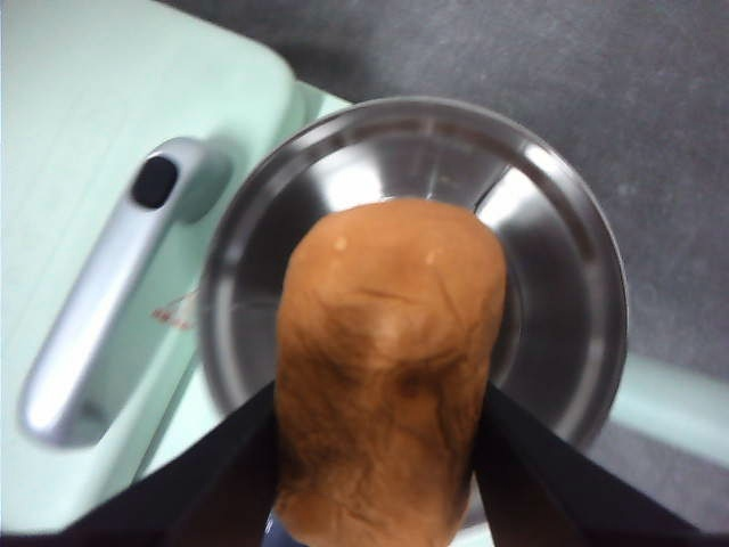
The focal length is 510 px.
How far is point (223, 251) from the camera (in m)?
0.182
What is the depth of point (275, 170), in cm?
18.5
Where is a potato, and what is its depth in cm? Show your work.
Position in the image: (391, 365)
Endpoints: (276, 369), (488, 376)
Size in the image = sqrt((488 - 276)**2 + (376 - 369)**2) = 212 px
Real size ~ 4.1 cm
Depth = focal length * real size / size in the image = 510 * 4.1 / 212 = 9.9 cm
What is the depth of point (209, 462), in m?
0.084
